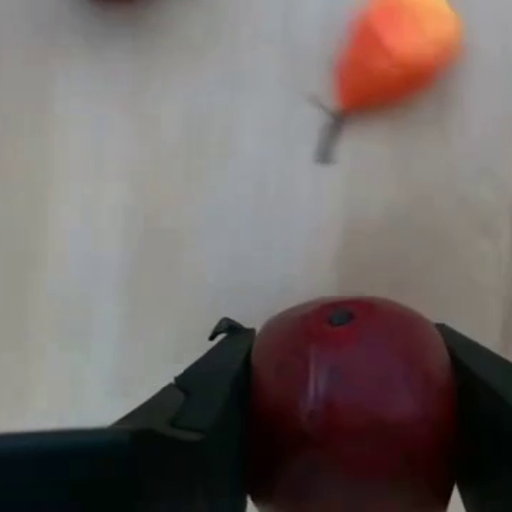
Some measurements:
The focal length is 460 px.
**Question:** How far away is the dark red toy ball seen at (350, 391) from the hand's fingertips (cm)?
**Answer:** 3.4

